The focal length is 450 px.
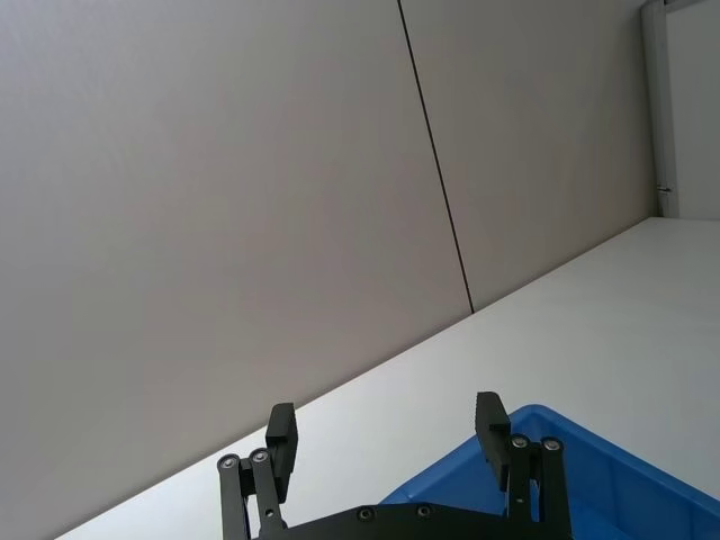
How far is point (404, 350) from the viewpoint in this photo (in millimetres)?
604

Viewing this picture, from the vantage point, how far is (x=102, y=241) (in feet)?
1.41

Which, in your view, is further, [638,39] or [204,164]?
[638,39]

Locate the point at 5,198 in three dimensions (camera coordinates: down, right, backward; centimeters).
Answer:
(-5.8, -31.8, -39.1)

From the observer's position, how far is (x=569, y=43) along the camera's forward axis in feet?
2.14

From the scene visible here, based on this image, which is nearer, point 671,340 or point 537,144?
point 671,340

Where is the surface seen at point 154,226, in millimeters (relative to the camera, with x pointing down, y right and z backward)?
(-37, -210, -448)

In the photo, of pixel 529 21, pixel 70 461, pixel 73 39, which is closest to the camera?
pixel 73 39

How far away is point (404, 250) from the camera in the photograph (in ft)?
1.91

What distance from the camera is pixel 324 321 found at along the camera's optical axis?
0.55 metres

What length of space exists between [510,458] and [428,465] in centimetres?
26.6

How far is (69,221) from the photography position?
0.41 m

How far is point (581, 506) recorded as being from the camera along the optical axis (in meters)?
0.31

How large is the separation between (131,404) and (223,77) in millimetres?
354

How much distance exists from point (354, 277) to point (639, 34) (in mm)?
618

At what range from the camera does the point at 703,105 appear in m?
0.66

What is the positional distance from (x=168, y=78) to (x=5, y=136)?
150 millimetres

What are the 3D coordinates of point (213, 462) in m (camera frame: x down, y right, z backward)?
(0.217, -0.162, -0.479)

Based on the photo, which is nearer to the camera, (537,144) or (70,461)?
(70,461)

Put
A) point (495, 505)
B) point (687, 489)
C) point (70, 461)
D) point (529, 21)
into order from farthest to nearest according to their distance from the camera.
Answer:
point (529, 21)
point (70, 461)
point (495, 505)
point (687, 489)

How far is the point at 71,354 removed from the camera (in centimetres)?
42.9

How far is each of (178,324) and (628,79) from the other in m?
0.77

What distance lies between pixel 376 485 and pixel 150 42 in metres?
0.47
